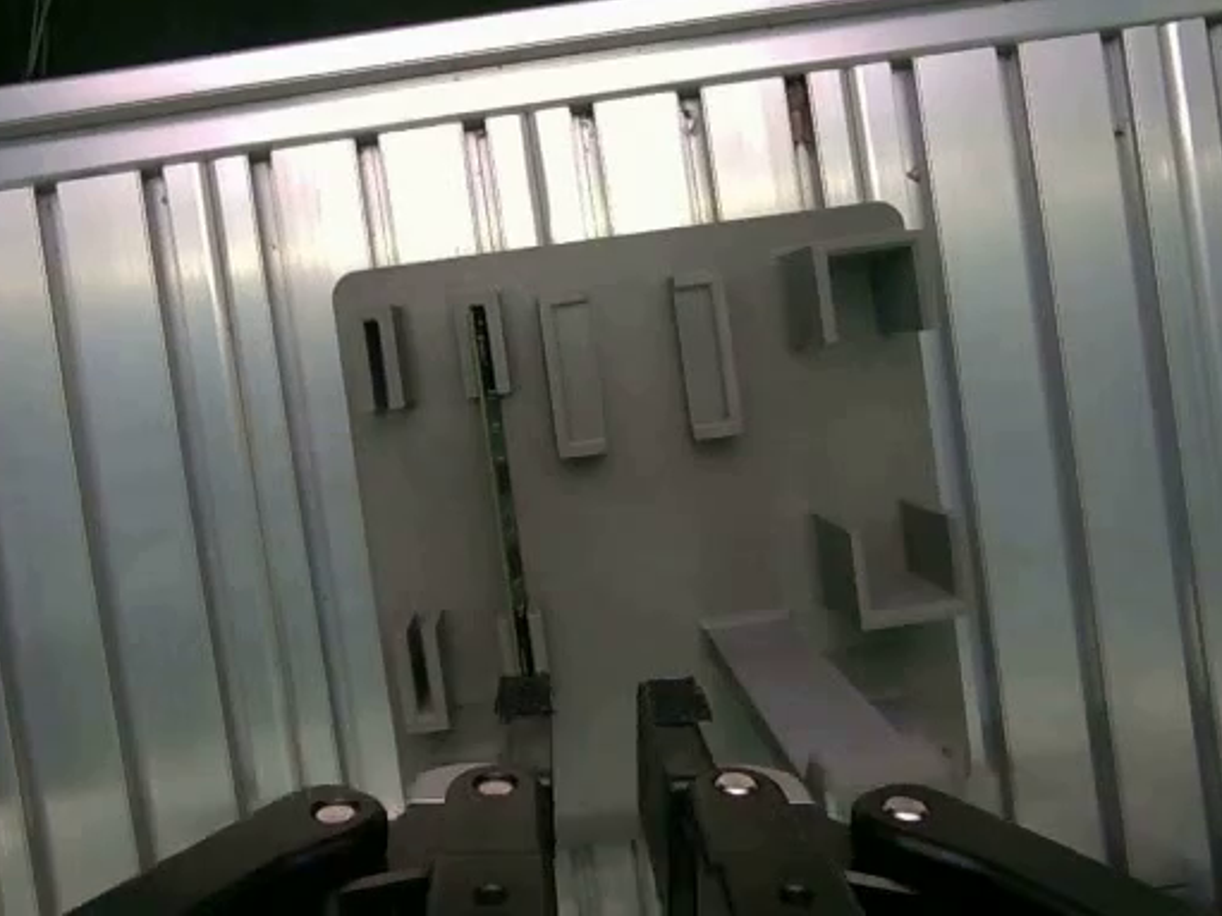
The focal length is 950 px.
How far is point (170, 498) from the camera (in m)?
0.35
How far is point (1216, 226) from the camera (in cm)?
34.9
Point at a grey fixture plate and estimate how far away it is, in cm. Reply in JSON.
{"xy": [680, 472], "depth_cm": 34.1}
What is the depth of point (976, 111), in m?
0.35
